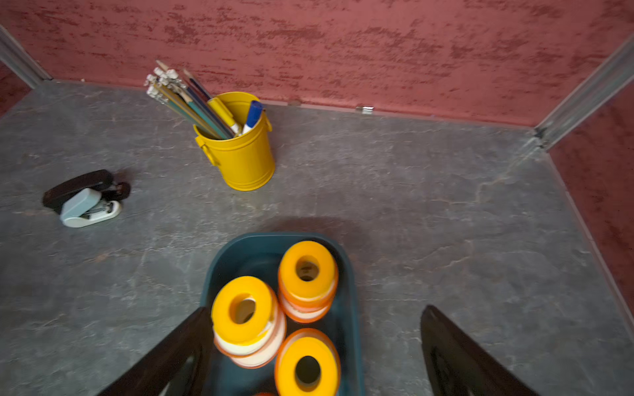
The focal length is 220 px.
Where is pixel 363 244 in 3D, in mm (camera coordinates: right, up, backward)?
(76, -70, -335)

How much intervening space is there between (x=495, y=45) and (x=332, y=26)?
0.280 m

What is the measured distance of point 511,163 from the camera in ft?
1.340

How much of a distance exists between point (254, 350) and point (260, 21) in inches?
18.51

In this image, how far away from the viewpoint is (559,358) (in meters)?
0.264

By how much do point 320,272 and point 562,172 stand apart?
55.6 centimetres

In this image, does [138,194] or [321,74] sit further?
[321,74]

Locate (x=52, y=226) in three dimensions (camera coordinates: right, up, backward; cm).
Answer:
(-40.7, -4.8, -34.7)

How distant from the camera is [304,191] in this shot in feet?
1.248

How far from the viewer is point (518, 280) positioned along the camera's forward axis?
0.308 meters

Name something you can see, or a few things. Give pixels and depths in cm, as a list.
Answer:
- storage box [274, 236]: 27.3 cm

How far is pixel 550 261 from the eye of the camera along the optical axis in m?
0.321

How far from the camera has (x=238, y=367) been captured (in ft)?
0.843

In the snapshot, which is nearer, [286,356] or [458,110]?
[286,356]

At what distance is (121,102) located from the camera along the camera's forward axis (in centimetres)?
49.6

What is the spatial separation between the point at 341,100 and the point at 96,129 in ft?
1.691

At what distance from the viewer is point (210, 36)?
0.432 meters

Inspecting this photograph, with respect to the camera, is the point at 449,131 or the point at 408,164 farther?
the point at 449,131
